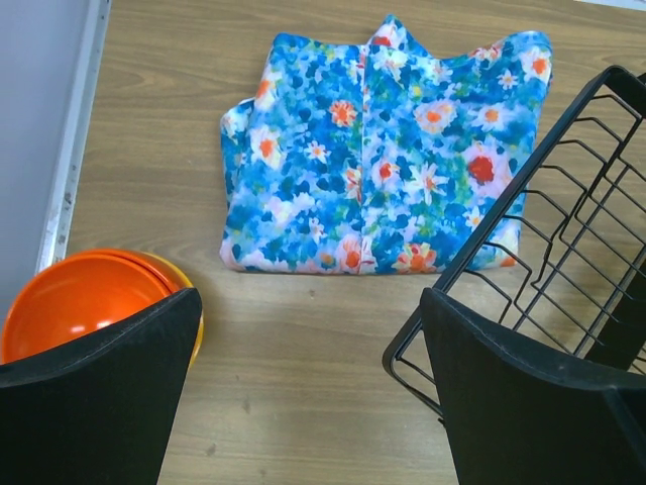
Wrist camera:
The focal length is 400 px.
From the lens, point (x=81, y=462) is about 7.9 cm away.
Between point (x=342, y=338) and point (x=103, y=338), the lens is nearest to point (x=103, y=338).
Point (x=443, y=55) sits 40.4 cm from the camera.
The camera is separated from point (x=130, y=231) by 35.2 cm.
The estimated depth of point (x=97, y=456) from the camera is 8.4 cm.
